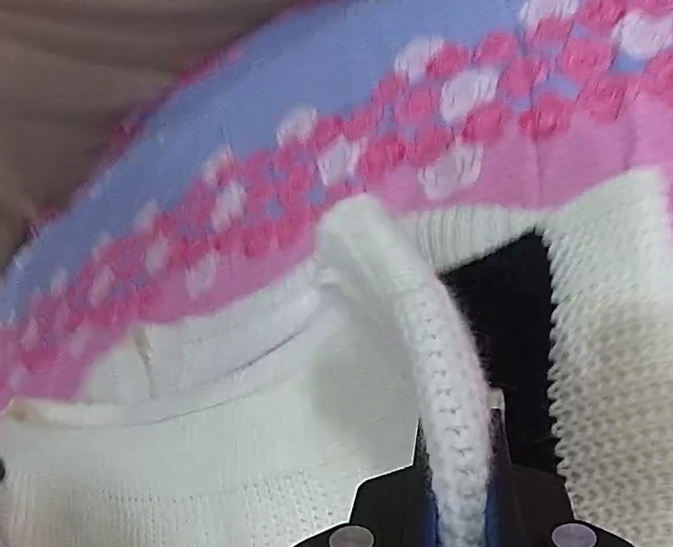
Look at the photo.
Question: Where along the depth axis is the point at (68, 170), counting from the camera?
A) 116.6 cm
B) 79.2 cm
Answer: B)

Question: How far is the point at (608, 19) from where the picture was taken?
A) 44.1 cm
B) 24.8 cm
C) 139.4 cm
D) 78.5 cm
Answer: B)

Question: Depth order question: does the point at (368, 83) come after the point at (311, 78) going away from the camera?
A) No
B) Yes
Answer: A)

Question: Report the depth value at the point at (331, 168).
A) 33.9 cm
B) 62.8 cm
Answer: A)

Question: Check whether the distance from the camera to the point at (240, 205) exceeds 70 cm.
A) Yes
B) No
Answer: B)

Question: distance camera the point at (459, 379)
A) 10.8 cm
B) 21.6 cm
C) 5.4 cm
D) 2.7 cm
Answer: A)

